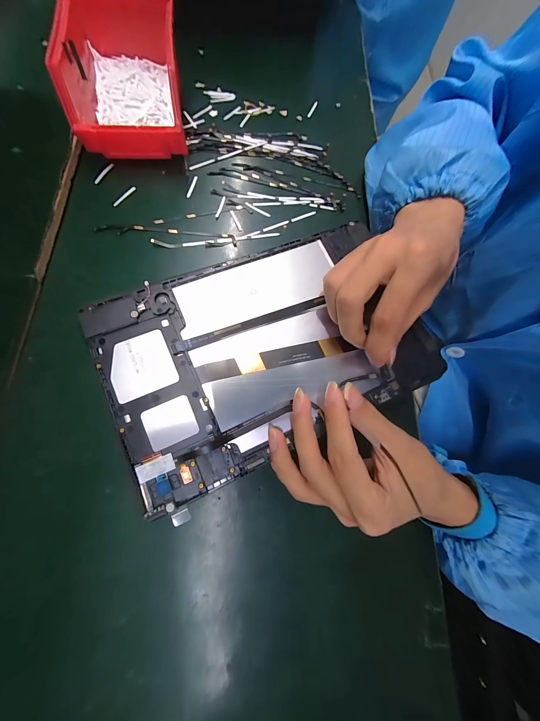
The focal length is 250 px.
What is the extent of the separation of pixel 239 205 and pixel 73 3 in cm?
24.4

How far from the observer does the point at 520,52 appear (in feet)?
0.674

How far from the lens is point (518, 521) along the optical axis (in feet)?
0.592

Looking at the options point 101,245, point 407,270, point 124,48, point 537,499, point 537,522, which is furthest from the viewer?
point 124,48

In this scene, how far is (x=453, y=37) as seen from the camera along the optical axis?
1.113 metres

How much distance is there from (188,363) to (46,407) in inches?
5.28

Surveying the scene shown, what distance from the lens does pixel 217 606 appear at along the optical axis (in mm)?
182

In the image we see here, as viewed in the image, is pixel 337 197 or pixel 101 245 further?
pixel 337 197

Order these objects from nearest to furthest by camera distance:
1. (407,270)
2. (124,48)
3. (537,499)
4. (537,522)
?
(407,270) → (537,522) → (537,499) → (124,48)

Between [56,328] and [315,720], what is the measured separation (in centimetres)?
43.5

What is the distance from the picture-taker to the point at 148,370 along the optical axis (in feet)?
0.570

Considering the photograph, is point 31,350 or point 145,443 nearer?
point 145,443

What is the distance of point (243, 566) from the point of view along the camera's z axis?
194 millimetres

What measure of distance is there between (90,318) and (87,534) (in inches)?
6.27

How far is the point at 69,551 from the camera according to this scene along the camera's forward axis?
18.1 centimetres

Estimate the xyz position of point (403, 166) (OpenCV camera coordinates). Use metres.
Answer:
(0.111, -0.161, 0.210)

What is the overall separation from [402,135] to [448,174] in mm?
103

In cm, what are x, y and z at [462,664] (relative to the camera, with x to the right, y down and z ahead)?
(24.2, 38.1, 32.2)

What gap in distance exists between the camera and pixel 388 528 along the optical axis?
0.470 feet

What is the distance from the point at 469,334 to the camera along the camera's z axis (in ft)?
0.972

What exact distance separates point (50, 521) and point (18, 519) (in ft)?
0.071

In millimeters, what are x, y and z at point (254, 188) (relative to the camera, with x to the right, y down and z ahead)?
(-18, -197, 288)

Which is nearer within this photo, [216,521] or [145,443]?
[145,443]
